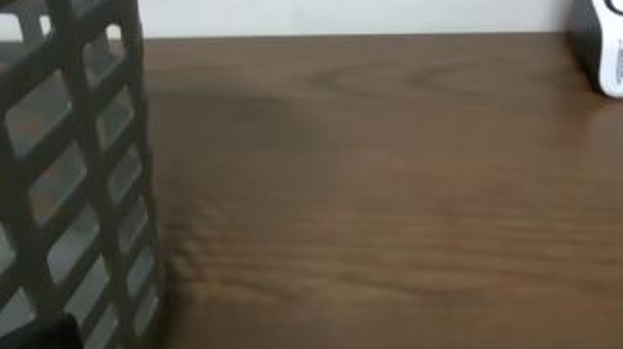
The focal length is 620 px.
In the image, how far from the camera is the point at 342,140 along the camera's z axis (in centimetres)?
43.6

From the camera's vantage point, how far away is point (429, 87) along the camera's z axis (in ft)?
1.621

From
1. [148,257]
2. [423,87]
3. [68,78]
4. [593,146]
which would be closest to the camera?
[68,78]

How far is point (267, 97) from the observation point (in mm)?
495

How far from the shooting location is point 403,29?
589 millimetres

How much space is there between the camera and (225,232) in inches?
14.29

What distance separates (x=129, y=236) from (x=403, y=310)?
0.140 metres

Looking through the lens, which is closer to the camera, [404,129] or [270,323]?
[270,323]

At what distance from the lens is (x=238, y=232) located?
0.362 metres

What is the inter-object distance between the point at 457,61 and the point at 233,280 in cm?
30.6

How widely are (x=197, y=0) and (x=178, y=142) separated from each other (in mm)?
202

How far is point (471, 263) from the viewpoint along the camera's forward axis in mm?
330

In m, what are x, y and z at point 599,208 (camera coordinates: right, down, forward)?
(0.176, 0.021, 0.359)

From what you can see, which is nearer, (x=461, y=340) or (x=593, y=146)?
(x=461, y=340)

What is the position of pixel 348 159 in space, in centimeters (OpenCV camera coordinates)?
(2.6, -1.1, 41.7)

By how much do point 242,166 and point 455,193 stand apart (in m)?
0.141

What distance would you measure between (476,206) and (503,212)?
0.053 feet

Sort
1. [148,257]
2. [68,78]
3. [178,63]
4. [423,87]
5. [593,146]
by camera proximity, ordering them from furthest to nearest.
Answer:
1. [178,63]
2. [423,87]
3. [593,146]
4. [148,257]
5. [68,78]

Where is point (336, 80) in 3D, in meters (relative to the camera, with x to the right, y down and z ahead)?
(0.022, -0.080, 0.514)

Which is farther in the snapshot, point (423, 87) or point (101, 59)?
point (423, 87)

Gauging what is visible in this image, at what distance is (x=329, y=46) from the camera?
1.873ft

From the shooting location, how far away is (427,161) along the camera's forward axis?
0.410 meters

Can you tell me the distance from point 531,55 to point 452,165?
197 millimetres
